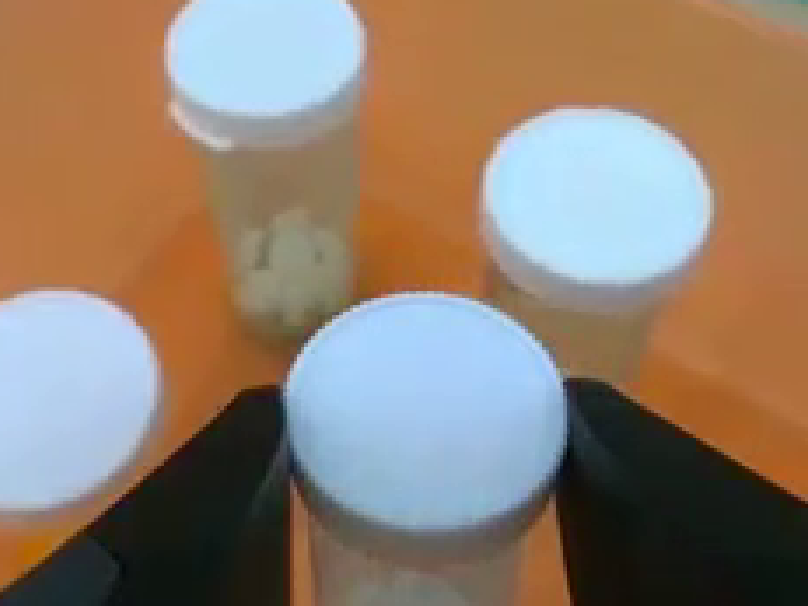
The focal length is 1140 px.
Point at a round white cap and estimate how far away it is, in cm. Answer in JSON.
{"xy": [271, 36], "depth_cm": 14.8}
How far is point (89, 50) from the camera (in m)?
0.162
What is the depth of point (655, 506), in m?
0.079
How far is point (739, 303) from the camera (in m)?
0.196
